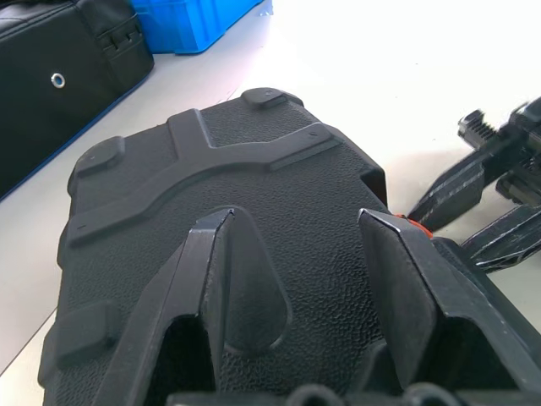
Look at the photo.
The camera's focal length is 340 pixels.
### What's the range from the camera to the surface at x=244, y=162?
15.4 cm

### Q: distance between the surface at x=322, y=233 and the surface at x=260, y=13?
51.0 cm

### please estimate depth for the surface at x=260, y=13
52.2 cm

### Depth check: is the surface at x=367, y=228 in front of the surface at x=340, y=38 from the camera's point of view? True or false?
true

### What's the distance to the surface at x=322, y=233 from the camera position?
12.4 cm

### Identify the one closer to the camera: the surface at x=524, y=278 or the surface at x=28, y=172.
the surface at x=524, y=278

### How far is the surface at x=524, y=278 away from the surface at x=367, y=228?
9.7 cm

